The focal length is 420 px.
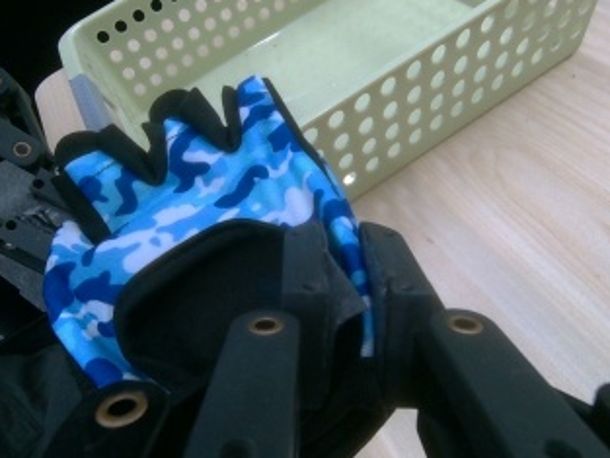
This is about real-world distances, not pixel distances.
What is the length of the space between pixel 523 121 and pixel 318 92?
0.456 feet

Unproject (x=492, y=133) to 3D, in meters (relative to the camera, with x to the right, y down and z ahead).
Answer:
(0.112, -0.057, 0.256)

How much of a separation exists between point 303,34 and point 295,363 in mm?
344

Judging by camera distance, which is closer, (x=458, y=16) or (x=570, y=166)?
(x=570, y=166)

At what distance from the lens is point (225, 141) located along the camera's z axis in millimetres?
107

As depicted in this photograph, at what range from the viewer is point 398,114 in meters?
0.217

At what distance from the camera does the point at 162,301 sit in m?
0.092

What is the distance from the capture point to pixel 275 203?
3.87 inches

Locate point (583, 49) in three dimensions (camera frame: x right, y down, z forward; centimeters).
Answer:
(17.8, -11.5, 27.2)

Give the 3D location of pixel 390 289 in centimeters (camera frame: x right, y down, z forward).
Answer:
(1.5, 1.1, 7.6)

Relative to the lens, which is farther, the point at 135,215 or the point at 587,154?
the point at 587,154

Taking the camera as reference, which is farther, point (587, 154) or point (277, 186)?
point (587, 154)

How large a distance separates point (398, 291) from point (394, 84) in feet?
0.490

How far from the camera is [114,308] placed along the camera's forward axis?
0.091 meters

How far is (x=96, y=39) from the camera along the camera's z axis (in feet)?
0.989

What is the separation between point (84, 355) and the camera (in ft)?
0.288

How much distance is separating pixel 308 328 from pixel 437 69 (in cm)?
17.7

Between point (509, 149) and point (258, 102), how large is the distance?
190 millimetres

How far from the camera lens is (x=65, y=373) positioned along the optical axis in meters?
0.361

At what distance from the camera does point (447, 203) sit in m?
0.239

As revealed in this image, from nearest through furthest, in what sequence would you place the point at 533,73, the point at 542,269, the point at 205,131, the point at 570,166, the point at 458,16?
the point at 205,131, the point at 542,269, the point at 570,166, the point at 533,73, the point at 458,16

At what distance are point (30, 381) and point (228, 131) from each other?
365 millimetres

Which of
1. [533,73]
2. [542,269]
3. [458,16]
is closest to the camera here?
[542,269]
